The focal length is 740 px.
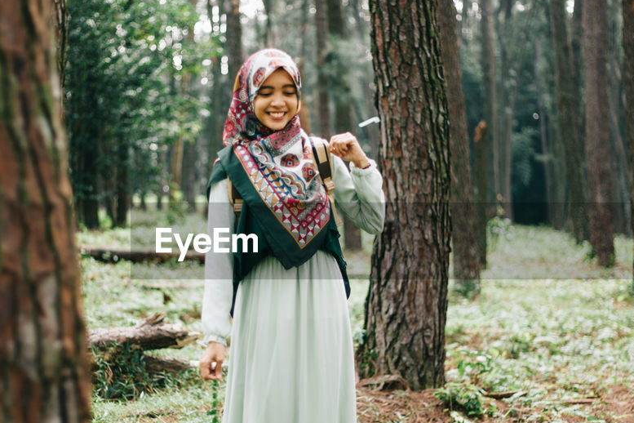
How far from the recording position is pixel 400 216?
5293mm

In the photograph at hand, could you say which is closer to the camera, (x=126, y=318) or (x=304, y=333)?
(x=304, y=333)

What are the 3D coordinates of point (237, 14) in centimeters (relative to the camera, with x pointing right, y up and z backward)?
(-180, 446, -1683)

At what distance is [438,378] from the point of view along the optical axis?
5415mm

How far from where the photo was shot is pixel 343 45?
15.1 m

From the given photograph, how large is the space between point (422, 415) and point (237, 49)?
12.9 meters

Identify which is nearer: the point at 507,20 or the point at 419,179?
the point at 419,179

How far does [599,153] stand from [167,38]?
35.8 ft

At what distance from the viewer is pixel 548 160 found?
33915mm

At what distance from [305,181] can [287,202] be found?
0.43ft

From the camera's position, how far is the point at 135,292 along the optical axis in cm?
940

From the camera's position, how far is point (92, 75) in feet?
52.3

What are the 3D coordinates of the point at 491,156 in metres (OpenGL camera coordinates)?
(6.73, 2.11, -28.89)

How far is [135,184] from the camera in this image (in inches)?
720

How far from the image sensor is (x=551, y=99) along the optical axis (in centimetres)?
3178

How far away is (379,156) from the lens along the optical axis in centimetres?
552

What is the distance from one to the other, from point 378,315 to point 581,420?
5.12ft

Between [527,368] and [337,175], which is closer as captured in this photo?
[337,175]

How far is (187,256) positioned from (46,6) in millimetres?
13044

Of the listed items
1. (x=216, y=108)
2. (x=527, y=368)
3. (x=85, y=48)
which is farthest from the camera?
(x=216, y=108)

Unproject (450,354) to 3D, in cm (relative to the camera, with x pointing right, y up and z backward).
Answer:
(121, -130, -670)

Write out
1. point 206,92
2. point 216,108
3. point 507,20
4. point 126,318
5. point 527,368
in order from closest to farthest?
point 527,368
point 126,318
point 216,108
point 507,20
point 206,92

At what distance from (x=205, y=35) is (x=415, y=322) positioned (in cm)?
2371
